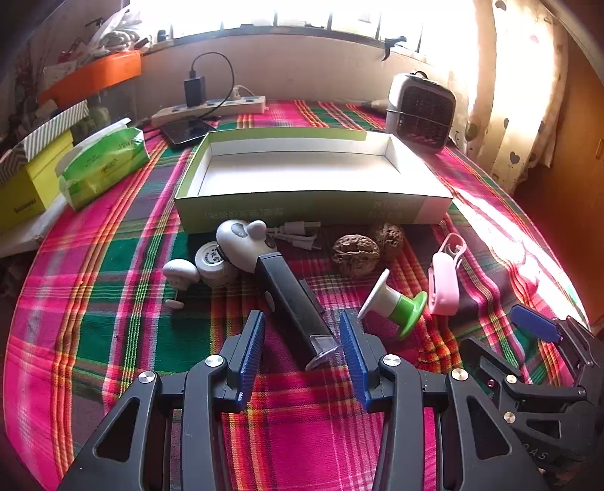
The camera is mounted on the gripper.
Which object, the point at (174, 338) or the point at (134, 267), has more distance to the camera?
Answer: point at (134, 267)
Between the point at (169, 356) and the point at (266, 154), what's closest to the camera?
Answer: point at (169, 356)
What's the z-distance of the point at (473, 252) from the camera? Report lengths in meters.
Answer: 0.190
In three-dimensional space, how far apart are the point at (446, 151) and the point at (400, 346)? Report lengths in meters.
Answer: 0.459
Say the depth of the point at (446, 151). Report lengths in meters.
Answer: 0.391
